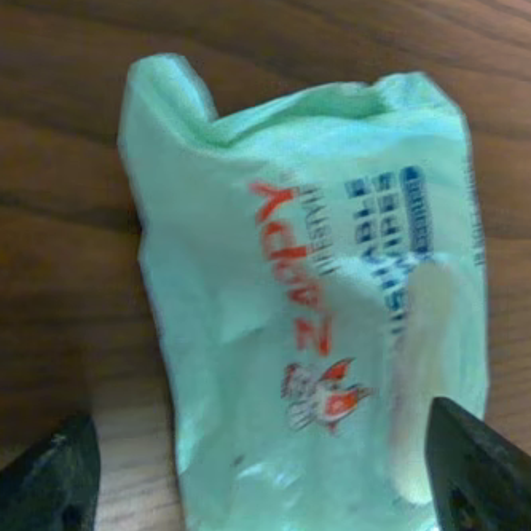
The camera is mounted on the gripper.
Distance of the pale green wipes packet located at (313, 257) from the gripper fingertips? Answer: 0.040 m.
